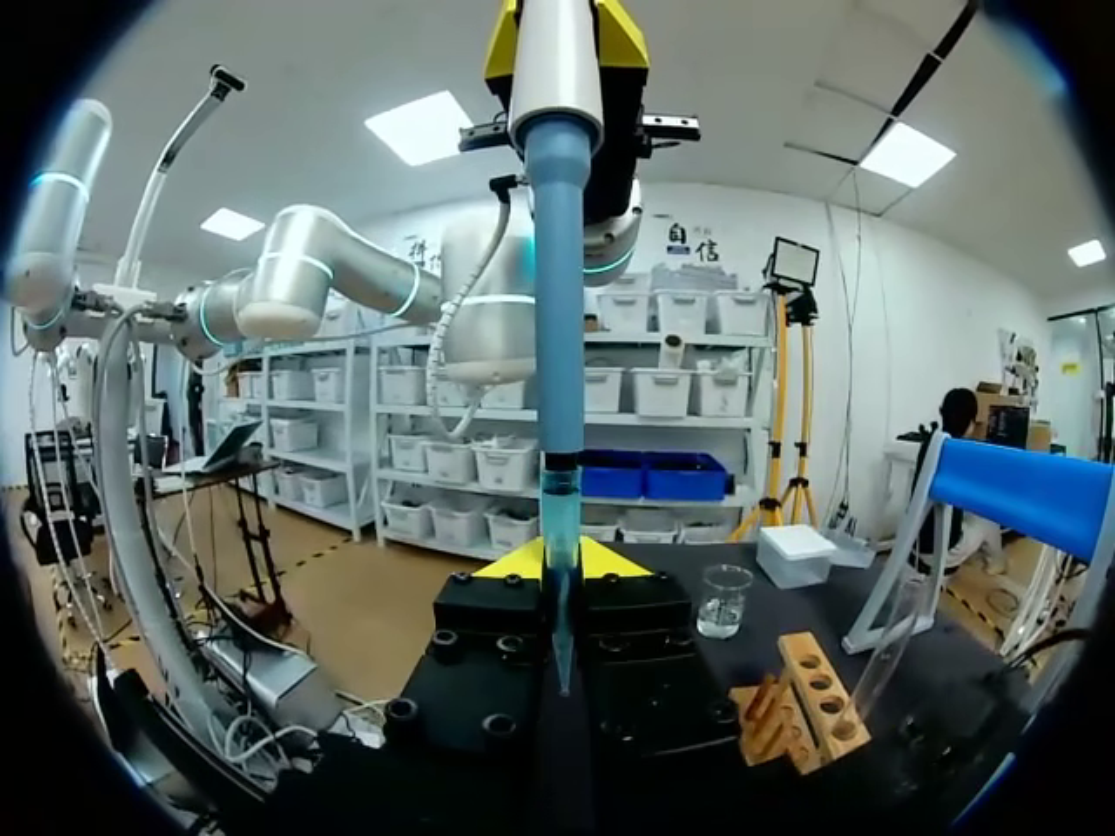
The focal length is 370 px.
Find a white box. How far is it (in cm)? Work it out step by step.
Position in the image: (659, 387)
Endpoints: (635, 393), (689, 393)
Size in pixels = 689 - 635 = 54 px
Actual size ≈ 26.6 cm
Depth = focal length × actual size / size in pixels = 370 × 26.6 / 54 = 182.3 cm
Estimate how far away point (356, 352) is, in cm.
245.9
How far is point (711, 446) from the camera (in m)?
2.268
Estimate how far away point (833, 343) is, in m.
2.062
